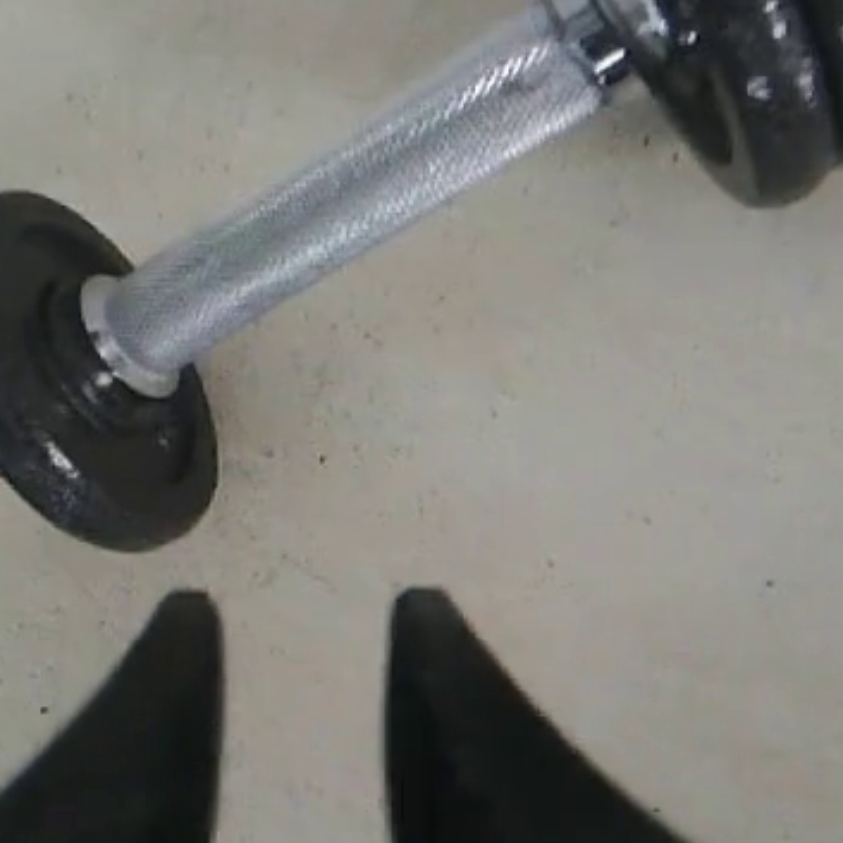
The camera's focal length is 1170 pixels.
Operator: You're looking through the wrist camera. How would you move to aim straight at the dumbbell bar located at (357, 197)? No need to be exact.
Robot: It needs 1 centimetre to the right and 2 centimetres up.
Operator: Still short of the dumbbell bar located at (357, 197) after the jaws advance 5 centimetres straight ahead?
Robot: Yes.
Operator: Measured only along the gripper's pointing direction, how far away from the fingertips is the black plate located at (72, 373)? No need to be exact.
Robot: The black plate located at (72, 373) is 13 centimetres ahead.
Operator: Give the lateral move that would center the gripper on the black plate located at (72, 373). No need to be exact.
Robot: 5 centimetres to the left to line up with the black plate located at (72, 373).
